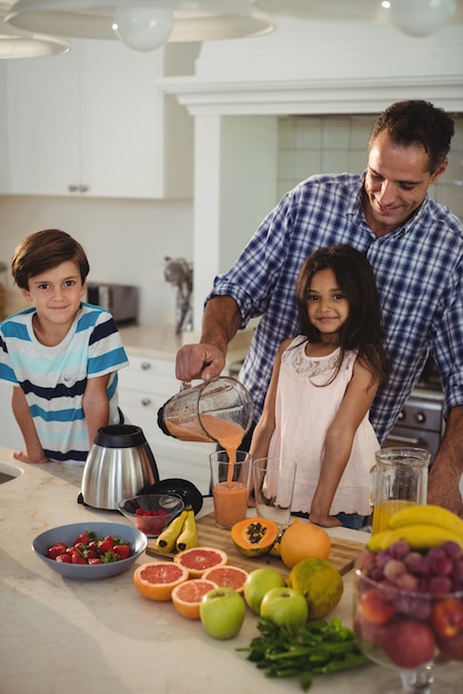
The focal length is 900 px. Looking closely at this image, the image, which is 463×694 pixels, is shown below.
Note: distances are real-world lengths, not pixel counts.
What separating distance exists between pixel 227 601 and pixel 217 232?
2398mm

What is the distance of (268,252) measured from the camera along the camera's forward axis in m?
2.32

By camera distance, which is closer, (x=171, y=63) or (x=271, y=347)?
(x=271, y=347)

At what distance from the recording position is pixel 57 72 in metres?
4.06

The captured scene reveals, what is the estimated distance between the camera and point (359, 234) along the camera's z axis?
7.38 ft

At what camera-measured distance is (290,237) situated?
234 cm

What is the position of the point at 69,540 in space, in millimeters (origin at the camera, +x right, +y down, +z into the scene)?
(-300, 359, 1663)

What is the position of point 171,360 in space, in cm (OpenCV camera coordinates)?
(-24, 6, 365)

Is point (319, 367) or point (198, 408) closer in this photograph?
point (198, 408)

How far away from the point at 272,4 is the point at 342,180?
111cm

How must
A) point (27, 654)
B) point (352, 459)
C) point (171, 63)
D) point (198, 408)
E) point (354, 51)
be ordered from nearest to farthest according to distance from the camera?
1. point (27, 654)
2. point (198, 408)
3. point (352, 459)
4. point (354, 51)
5. point (171, 63)

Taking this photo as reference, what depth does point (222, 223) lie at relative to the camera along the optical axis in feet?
11.8

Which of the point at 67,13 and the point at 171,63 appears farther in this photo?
the point at 171,63

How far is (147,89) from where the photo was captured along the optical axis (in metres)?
3.83

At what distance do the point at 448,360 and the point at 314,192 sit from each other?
55 cm

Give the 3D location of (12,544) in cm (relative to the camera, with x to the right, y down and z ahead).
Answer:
(-42, 38, 171)

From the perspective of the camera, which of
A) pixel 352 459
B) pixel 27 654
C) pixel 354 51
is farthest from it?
pixel 354 51

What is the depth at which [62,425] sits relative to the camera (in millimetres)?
2285

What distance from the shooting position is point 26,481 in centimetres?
206

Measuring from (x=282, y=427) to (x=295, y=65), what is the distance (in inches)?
62.0

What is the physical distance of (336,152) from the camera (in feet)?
12.3

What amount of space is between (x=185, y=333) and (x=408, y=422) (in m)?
1.14

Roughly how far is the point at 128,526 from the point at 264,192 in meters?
2.44
